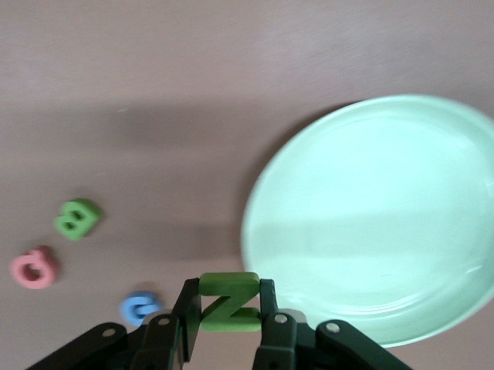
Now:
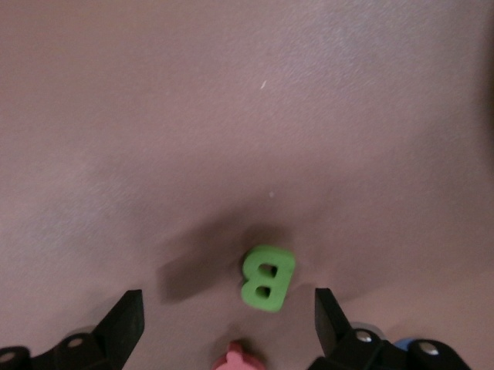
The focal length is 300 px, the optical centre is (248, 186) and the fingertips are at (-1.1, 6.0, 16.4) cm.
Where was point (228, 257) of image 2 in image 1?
[59, 196]
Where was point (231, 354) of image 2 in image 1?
[37, 251]
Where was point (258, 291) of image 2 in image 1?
[64, 224]
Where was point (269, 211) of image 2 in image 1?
[95, 183]
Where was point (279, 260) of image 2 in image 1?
[84, 213]
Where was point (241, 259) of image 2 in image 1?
[66, 201]
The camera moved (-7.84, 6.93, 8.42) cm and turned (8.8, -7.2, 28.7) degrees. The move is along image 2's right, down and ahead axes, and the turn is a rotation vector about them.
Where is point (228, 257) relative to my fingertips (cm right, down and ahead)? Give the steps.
Match in image 1: (59, 196)
Lens distortion: small
Without the rotation = (59, 196) rotated by (-8.8, 7.2, -28.7) degrees = (138, 318)
Parallax in x = 138 - 228 = -90 px
Pixels from centre = 138 - 248 = -110 px
Depth = (focal length × move right - pixels from centre × move ahead) / parallax = (300 × (-7.84) - (-110) × 8.42) / (-90) = (-2352 - (-926.2)) / (-90) = -1425.8 / (-90) = 15.8 cm
Right of the camera = (x - centre x) × depth / focal length = (228 - 248) × 15.8 / 300 = -1.1 cm
Down from the camera = (y - centre y) × depth / focal length = (257 - 186) × 15.8 / 300 = 3.7 cm
Offset = (right, down, depth) - fingertips = (-1.1, 3.7, 15.8) - (-1.1, 6.0, 16.4) = (0.0, -2.3, -0.6) cm
Between the fingers? no
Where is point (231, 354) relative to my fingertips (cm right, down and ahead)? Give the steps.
Match in image 1: (37, 251)
Lens distortion: small
Without the rotation = (37, 251) rotated by (-8.8, 7.2, -28.7) degrees = (142, 380)
Parallax in x = 142 - 231 = -89 px
Pixels from centre = 142 - 248 = -106 px
Depth = (focal length × move right - pixels from centre × move ahead) / parallax = (300 × (-7.84) - (-106) × 8.42) / (-89) = (-2352 - (-892.52)) / (-89) = -1459.48 / (-89) = 16.4 cm
Right of the camera = (x - centre x) × depth / focal length = (231 - 248) × 16.4 / 300 = -0.9 cm
Down from the camera = (y - centre y) × depth / focal length = (354 - 186) × 16.4 / 300 = 9.2 cm
Offset = (right, down, depth) - fingertips = (-0.9, 9.2, 16.4) - (-1.1, 6.0, 16.4) = (0.2, 3.2, 0.0) cm
Between the fingers? no
